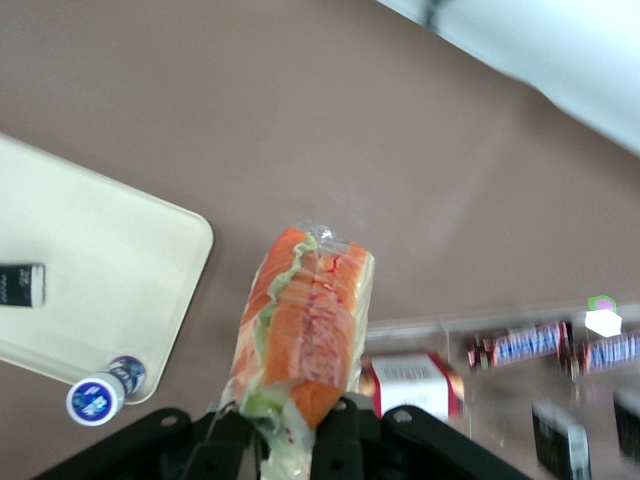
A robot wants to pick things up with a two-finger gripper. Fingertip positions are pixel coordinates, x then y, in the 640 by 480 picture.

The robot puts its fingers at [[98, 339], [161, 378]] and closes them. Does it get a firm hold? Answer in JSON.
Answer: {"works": false, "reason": "misses"}

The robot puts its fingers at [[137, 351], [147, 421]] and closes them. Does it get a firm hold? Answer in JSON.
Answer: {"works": false, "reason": "slips"}

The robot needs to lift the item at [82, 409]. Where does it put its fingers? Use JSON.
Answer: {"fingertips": [[86, 366], [127, 414]]}

